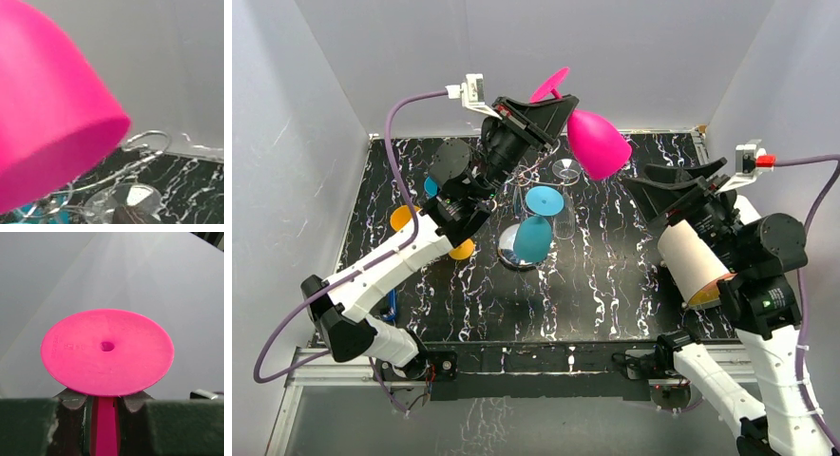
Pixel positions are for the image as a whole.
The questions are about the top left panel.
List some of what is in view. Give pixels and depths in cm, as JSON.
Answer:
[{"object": "bowl", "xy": [10, 101], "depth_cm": 16.9}]

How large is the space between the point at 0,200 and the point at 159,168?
764mm

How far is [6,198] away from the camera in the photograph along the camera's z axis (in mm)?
185

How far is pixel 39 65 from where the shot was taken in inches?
7.05

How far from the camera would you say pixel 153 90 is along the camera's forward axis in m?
0.936

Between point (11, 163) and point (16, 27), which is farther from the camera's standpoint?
point (16, 27)

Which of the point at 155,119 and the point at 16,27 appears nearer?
the point at 16,27

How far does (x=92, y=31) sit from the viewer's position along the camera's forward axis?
0.942 meters

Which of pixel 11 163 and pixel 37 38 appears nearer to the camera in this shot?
pixel 11 163

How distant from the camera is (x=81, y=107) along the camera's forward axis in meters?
0.174

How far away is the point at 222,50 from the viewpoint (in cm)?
80.0

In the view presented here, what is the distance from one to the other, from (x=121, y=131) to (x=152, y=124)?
31.34 inches

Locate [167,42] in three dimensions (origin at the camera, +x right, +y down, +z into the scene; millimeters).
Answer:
(96, -125, 855)

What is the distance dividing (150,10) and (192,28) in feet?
0.277

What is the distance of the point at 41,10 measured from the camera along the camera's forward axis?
0.987 meters

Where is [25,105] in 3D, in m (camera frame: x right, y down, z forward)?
(-0.033, -0.003, 0.169)

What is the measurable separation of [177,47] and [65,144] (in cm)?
70.2

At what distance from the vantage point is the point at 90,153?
197mm
